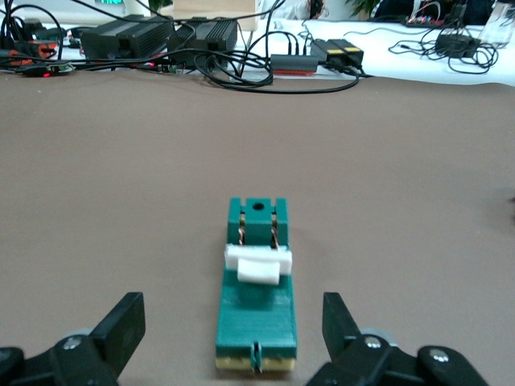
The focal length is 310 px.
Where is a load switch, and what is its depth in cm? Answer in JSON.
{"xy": [257, 300], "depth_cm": 18.0}
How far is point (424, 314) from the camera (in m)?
0.207
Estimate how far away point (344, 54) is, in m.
0.660
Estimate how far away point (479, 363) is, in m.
0.183
